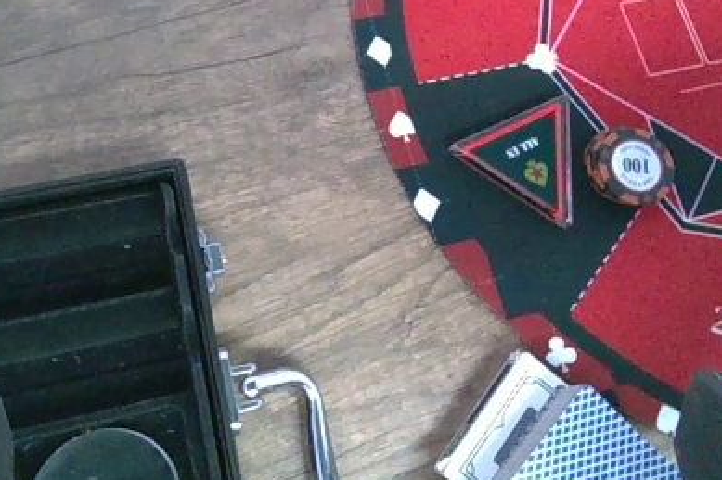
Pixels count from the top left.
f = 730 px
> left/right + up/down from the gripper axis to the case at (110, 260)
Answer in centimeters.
Left: 10cm and down: 11cm.
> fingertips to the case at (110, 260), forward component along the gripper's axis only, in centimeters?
21cm.
